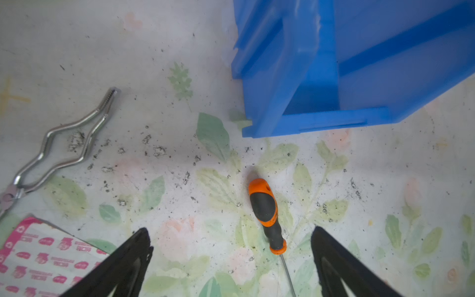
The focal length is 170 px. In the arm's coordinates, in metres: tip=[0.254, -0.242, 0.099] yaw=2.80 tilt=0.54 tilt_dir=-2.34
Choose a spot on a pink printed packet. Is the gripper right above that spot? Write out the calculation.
Pink printed packet: pixel (38, 257)
Going straight down, the gripper lands at: (211, 195)
Error right in the image ≈ -0.150 m
Error up in the image ≈ -0.041 m
Image right, in the arm's axes = (cos(yaw), sin(yaw)) = (cos(2.80), sin(2.80)) = (-0.942, 0.335)
Image up, in the arm's axes = (-sin(yaw), cos(yaw)) = (-0.335, -0.942)
Move = error right × image right + error up × image up = -0.150 × (-0.942, 0.335) + (-0.041) × (-0.335, -0.942) = (0.155, -0.012) m
Goal = tip + move = (0.254, -0.242) + (0.155, -0.012) = (0.409, -0.254) m
Length of the move = √(0.155² + (-0.012)²) = 0.155 m
Lined up (within 0.02 m)? 0.155 ≥ 0.02, so no
